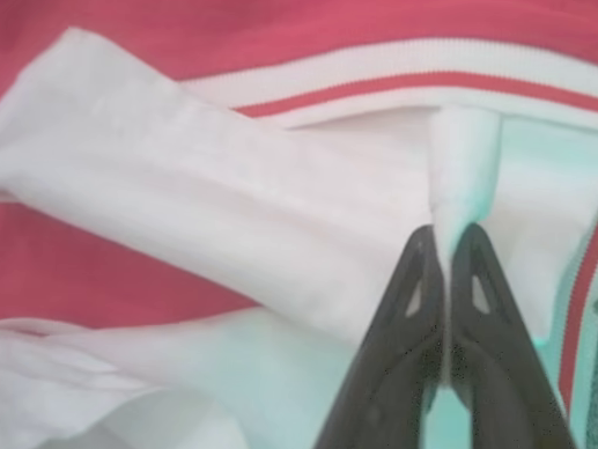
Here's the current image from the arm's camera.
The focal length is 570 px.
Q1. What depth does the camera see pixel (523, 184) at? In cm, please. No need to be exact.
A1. 12 cm

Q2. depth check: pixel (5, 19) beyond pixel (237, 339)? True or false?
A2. True

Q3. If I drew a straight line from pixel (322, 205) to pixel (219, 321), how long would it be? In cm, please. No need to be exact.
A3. 4 cm

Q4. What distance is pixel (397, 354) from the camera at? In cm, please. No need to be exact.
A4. 7 cm

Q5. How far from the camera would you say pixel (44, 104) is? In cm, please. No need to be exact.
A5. 14 cm

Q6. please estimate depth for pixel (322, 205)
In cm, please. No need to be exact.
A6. 13 cm

